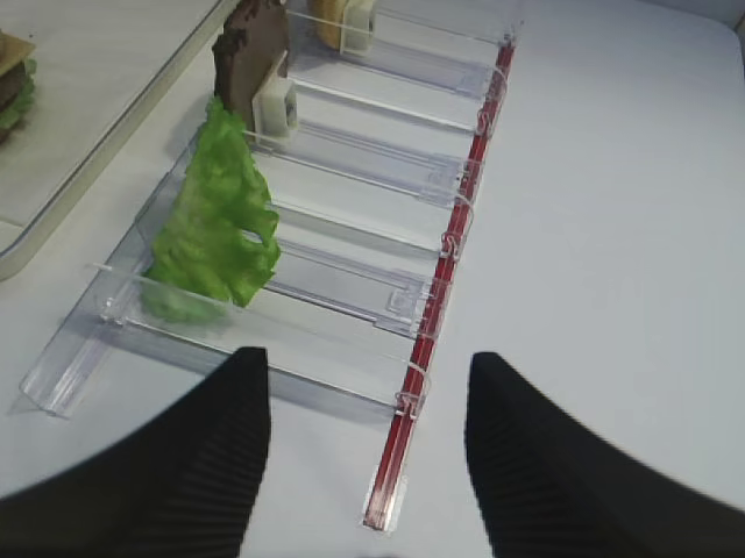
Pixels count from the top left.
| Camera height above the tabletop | 285 mm |
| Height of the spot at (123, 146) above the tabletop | 0 mm |
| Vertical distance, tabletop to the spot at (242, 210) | 75 mm |
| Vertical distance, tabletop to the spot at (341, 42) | 19 mm |
